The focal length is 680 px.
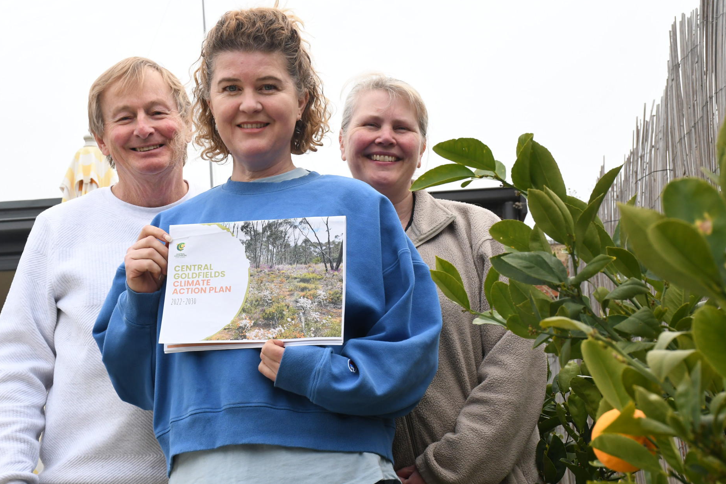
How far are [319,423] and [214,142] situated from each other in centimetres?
72

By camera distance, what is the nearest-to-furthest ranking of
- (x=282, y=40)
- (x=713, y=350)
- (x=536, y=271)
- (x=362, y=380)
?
1. (x=713, y=350)
2. (x=536, y=271)
3. (x=362, y=380)
4. (x=282, y=40)

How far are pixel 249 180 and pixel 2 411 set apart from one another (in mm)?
792

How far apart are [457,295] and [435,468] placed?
0.70 meters

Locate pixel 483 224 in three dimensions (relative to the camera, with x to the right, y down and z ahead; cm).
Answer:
(32, -5, 178)

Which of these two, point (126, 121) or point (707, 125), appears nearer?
point (707, 125)

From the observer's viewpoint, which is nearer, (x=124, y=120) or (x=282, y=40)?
(x=282, y=40)

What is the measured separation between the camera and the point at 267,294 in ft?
3.74

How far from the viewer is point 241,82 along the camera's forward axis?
1293 millimetres

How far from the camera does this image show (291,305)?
1.13 metres

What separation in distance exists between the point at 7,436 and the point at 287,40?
105cm

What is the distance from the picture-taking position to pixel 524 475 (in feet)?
5.05

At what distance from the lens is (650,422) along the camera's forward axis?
0.41 m

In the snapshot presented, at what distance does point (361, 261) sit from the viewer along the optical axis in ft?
3.92

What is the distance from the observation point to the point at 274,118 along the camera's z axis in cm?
129

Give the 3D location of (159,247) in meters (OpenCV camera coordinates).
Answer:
(-0.36, 0.01, 1.22)

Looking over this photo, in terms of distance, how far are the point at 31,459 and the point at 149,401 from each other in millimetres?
428

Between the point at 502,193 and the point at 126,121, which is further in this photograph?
the point at 502,193

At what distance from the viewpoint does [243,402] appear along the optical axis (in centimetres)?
107

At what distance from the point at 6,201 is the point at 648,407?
3.63 m

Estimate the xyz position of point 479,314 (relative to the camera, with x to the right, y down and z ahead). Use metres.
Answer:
(0.15, 0.09, 0.86)

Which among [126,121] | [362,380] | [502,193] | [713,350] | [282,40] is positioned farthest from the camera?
[502,193]

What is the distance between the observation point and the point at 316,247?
45.5 inches
